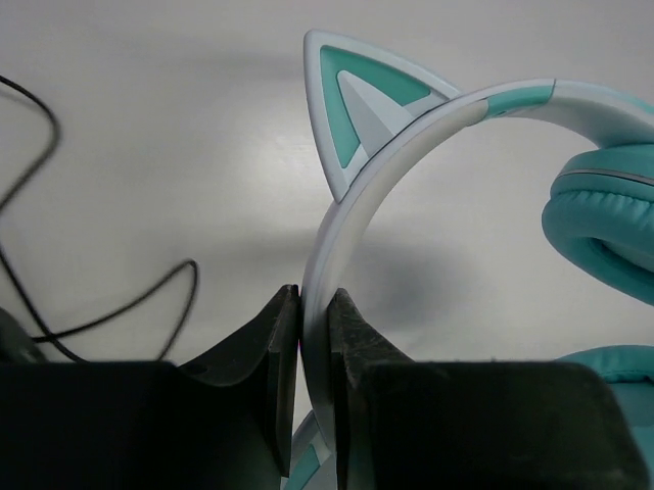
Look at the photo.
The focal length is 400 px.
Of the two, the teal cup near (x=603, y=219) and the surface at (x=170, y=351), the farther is the surface at (x=170, y=351).
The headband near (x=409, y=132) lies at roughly 4.9 in from the camera.
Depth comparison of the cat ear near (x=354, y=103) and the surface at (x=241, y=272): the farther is the surface at (x=241, y=272).
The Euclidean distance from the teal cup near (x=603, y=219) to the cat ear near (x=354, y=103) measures 3.7 in.
